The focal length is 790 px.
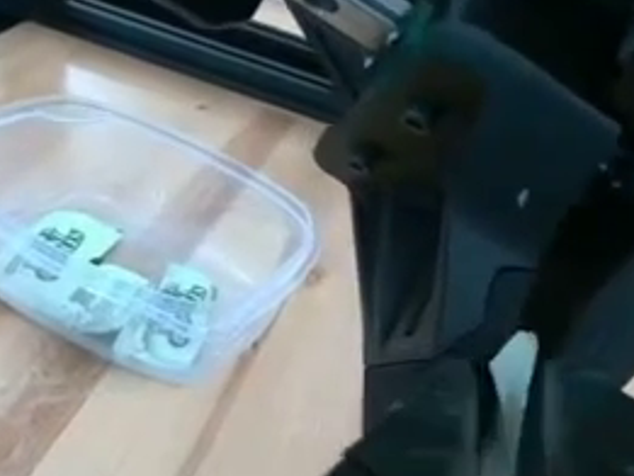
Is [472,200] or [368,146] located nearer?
[472,200]

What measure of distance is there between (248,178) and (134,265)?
0.10m

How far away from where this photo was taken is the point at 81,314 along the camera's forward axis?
294 mm

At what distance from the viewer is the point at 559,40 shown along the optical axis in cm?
11.6

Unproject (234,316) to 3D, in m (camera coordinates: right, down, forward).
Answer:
(-0.029, 0.029, 0.291)

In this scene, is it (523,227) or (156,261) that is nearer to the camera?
(523,227)

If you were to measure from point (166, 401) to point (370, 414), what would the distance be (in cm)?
18.4

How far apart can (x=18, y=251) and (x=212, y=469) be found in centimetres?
10.3

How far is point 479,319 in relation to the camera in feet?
0.36

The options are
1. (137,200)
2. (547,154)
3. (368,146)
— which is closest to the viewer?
(547,154)

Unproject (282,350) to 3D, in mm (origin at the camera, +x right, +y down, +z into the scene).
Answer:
(-13, 47, 329)

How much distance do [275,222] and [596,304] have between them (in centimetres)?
29.0

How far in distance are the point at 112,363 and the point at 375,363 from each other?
200 millimetres

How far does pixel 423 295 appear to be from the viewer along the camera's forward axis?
122 mm

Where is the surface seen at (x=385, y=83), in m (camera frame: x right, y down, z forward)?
(0.010, -0.022, 0.114)

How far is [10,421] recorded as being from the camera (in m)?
0.28

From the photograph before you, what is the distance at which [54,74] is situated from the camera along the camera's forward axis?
478 millimetres

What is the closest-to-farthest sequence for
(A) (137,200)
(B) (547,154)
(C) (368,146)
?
(B) (547,154)
(C) (368,146)
(A) (137,200)

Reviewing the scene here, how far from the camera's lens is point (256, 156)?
0.45 meters

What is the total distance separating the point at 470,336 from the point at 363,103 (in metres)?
0.04

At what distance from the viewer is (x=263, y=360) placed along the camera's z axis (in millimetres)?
323

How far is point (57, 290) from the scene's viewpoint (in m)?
0.29

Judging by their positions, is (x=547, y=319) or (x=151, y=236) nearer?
(x=547, y=319)
